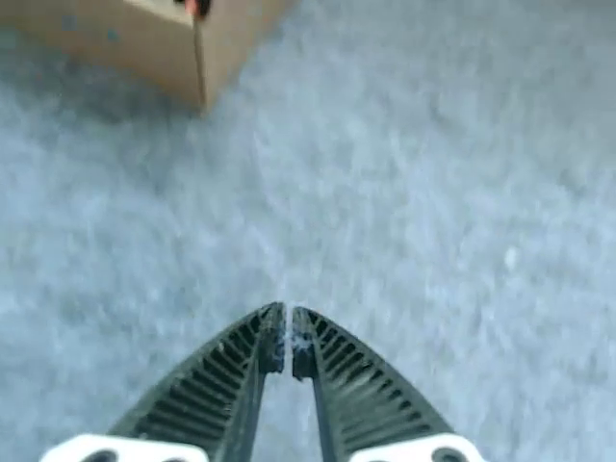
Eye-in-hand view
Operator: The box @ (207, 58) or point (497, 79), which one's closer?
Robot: The box @ (207, 58).
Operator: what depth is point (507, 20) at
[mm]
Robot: 266 millimeters.
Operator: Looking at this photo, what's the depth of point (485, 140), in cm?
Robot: It's roughly 21.9 centimeters from the lens.
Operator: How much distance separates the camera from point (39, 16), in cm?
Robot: About 18.0 centimeters from the camera.
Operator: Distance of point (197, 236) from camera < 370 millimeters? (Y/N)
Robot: Y
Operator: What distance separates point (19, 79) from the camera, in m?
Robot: The depth is 0.188 meters.
